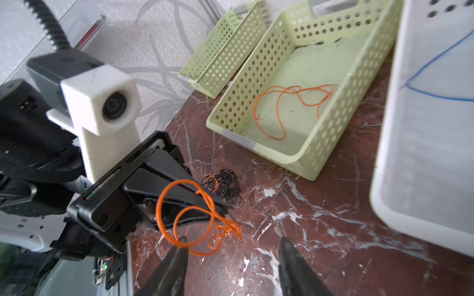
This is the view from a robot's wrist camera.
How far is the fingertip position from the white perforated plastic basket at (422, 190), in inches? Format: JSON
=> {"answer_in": 8.1}
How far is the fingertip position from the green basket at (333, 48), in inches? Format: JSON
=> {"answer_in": 15.2}
